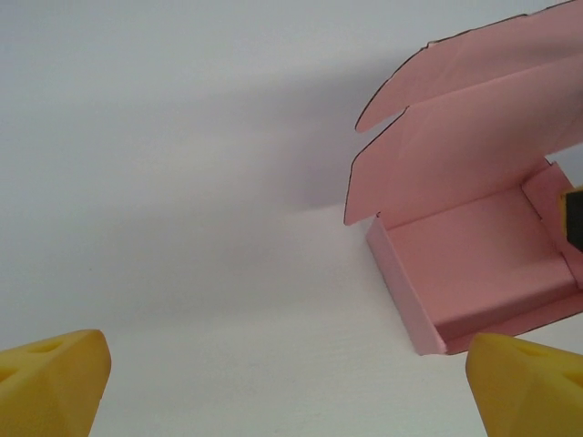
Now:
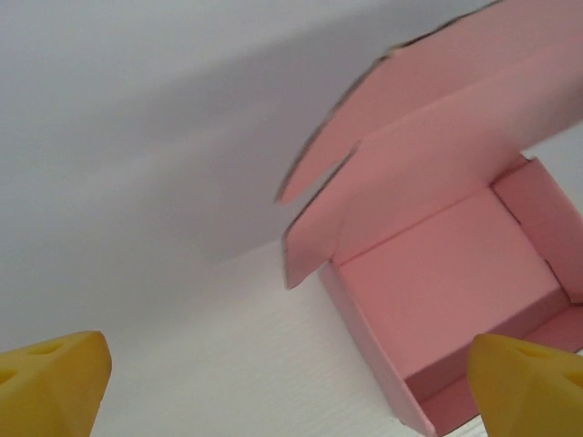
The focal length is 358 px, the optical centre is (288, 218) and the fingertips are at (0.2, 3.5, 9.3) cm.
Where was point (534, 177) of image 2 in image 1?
[553, 178]
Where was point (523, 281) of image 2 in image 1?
[540, 265]
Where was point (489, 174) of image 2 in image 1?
[518, 173]
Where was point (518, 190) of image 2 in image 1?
[541, 190]
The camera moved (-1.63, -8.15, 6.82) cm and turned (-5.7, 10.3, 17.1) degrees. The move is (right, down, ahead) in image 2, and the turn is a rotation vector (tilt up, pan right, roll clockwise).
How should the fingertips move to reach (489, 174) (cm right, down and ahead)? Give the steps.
In image 1: (518, 173)
Lens distortion: small
With the camera's turn undone = (518, 173) rotated by (5.7, -10.3, -17.1) degrees = (415, 89)
Shift in y = 89 - 174 = -85 px
Pixels from centre = 89 - 218 = -129 px
Depth = (focal length · move down - pixels from centre · move ahead) / shift = (358 · (-8.15) - (-129) · 6.82) / (-85) = (-2917.7 - (-879.78)) / (-85) = -2037.92 / (-85) = 24.0 cm
Right of the camera = (x - centre x) · depth / focal length = (489 - 288) · 24.0 / 358 = 13.5 cm
Down from the camera = (y - centre y) · depth / focal length = (174 - 218) · 24.0 / 358 = -2.9 cm
Offset = (right, down, depth) - fingertips = (13.5, -2.9, 24.0) - (0.2, 3.5, 9.3) = (13.3, -6.4, 14.7) cm
Between the fingers? no
